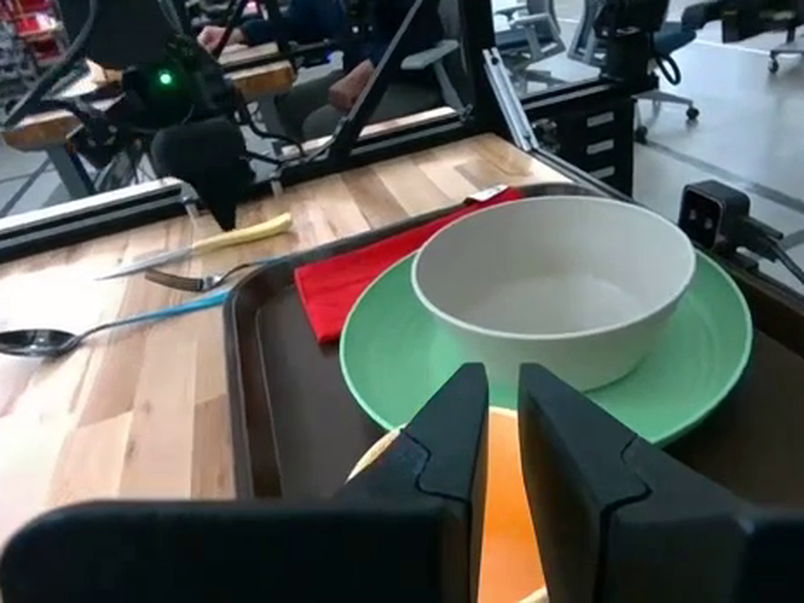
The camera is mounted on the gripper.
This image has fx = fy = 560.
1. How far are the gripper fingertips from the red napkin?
0.409 m
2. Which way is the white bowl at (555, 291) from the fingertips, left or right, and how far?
right: 0.062 m
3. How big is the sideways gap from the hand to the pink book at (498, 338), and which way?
no pink book visible
